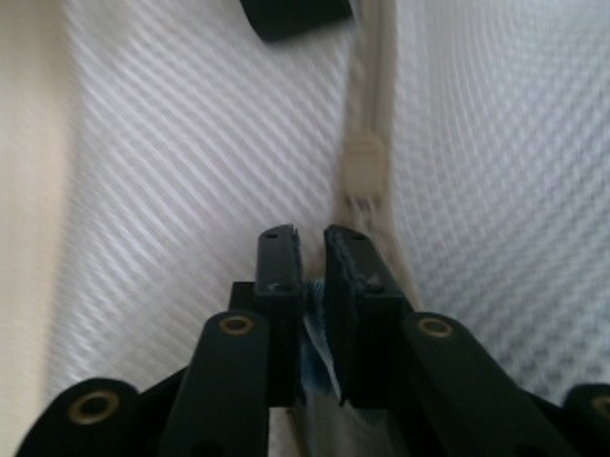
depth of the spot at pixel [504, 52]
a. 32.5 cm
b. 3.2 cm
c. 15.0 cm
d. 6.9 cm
c
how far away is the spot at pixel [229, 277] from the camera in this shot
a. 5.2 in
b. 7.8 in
a
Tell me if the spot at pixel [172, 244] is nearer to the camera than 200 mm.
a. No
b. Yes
b
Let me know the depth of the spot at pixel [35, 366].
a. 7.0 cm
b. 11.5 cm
b
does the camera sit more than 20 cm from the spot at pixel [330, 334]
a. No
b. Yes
a
